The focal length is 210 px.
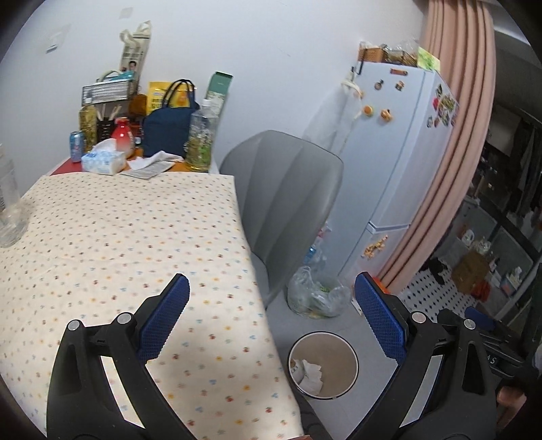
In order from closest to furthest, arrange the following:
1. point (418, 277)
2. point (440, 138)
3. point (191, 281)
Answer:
point (191, 281)
point (440, 138)
point (418, 277)

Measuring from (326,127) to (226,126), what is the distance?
58.0 centimetres

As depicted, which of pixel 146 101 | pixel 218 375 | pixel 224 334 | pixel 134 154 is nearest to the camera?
pixel 218 375

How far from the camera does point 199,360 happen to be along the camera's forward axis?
197mm

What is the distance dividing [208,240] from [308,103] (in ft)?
3.331

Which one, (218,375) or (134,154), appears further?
(134,154)

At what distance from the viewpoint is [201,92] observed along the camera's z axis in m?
0.842

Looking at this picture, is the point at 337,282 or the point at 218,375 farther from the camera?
the point at 337,282

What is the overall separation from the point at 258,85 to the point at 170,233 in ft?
2.939

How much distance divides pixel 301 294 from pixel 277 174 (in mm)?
677

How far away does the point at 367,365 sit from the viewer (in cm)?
86.5

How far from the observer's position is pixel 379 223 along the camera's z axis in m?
0.952

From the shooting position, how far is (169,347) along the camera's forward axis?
0.653 feet

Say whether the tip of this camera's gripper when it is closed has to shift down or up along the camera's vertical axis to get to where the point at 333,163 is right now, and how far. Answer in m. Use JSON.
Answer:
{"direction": "up", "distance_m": 0.202}

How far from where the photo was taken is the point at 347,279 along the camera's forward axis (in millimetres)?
1186

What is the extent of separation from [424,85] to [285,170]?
78.8 centimetres

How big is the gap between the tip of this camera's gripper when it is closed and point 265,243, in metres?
0.669

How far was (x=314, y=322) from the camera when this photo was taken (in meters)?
1.087

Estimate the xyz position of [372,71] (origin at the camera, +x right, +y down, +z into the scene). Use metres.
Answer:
(0.569, -0.817, 0.852)

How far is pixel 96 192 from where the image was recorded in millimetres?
400

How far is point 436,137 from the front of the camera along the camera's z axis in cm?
78.0

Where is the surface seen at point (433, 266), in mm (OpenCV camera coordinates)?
(1928, 595, 1870)

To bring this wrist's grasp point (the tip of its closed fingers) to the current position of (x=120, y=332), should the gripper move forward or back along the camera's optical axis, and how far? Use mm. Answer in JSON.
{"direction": "back", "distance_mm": 77}

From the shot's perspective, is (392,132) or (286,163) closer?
(286,163)

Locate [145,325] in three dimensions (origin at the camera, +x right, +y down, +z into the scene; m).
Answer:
(-0.049, 0.043, 0.063)

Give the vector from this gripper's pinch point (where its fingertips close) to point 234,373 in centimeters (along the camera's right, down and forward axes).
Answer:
(-4.3, 15.4, 6.6)

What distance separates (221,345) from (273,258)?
1.690 feet
